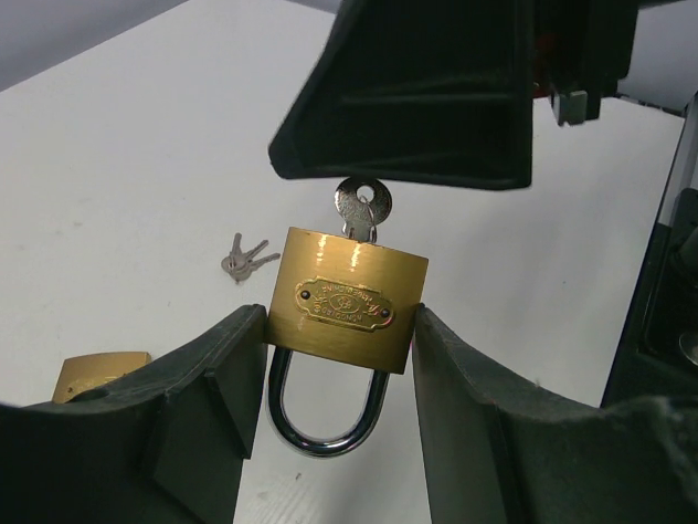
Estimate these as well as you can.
(1) Less than 700 millimeters between the lens and the bench at (128, 185)?
Solution: yep
(2) If I'm looking through this camera, how far away is the spot at pixel (257, 290) (millimetres)?
Solution: 343 millimeters
(3) What distance is the spot at pixel (582, 102) from the camera at (millimetres)?
Solution: 109 millimeters
(4) Tell me if the spot at pixel (187, 62) is farther away than the brass padlock at (348, 297).
Solution: yep
